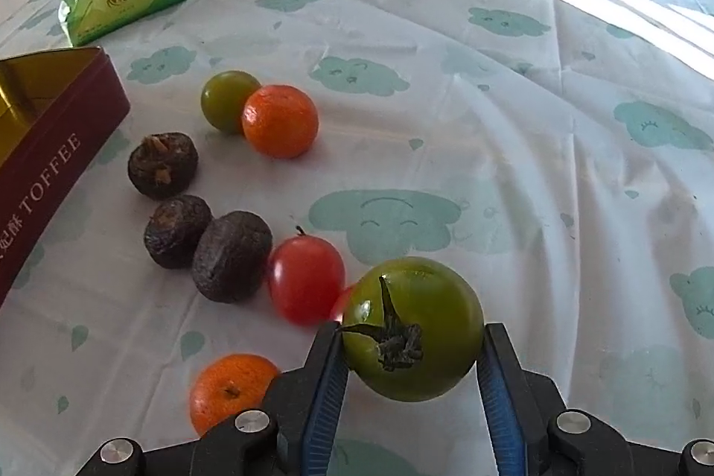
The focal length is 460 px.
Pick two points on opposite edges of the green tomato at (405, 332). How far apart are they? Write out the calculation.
Real span ~ 3.5 cm
Edge pixels: (361, 378), (461, 277)
Span in the image = sqrt((461 - 361)**2 + (378 - 277)**2) = 142 px
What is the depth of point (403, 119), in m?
0.257
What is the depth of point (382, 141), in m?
0.245
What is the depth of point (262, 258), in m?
0.173
